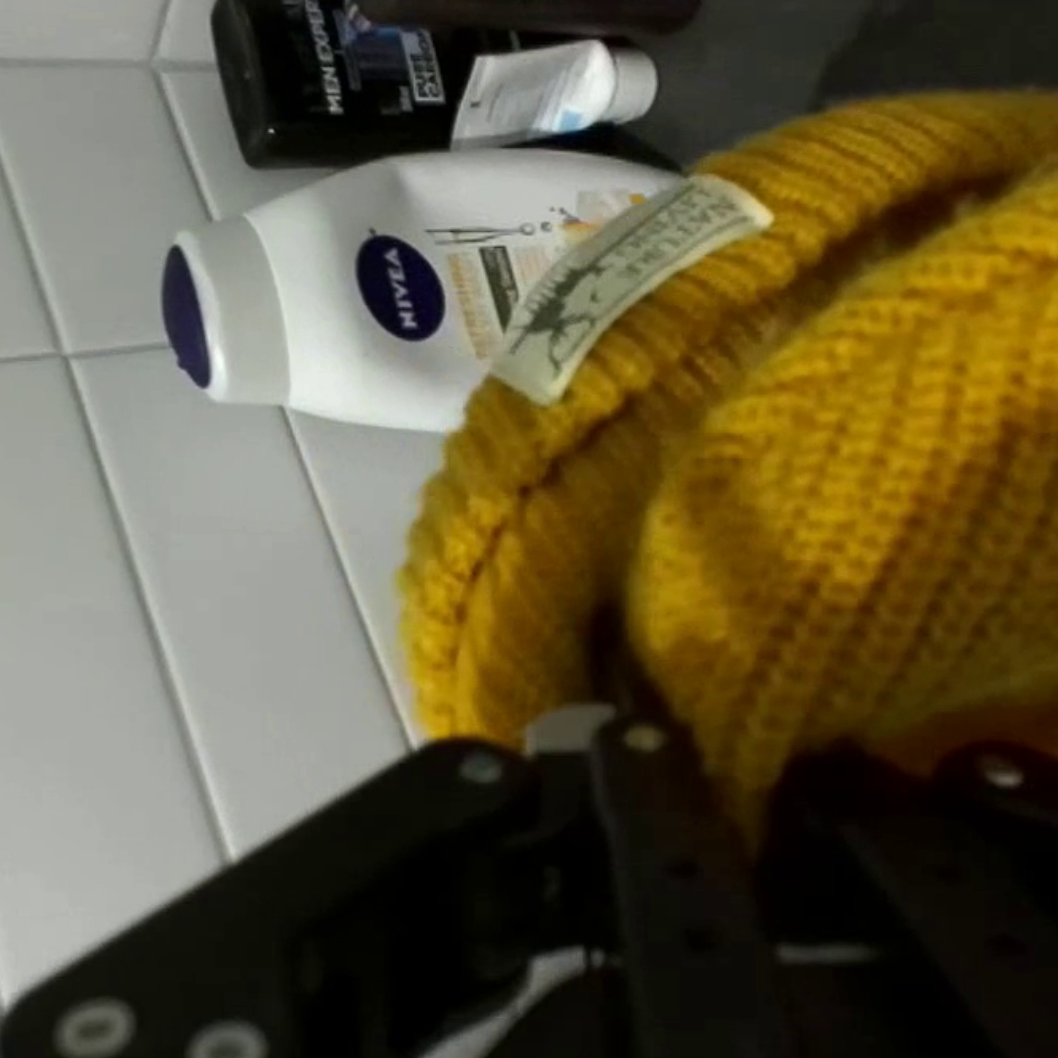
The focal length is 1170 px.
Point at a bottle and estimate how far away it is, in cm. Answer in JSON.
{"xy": [403, 295], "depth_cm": 42.3}
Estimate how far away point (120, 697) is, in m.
0.39
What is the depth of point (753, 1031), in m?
0.08
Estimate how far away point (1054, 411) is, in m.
0.12
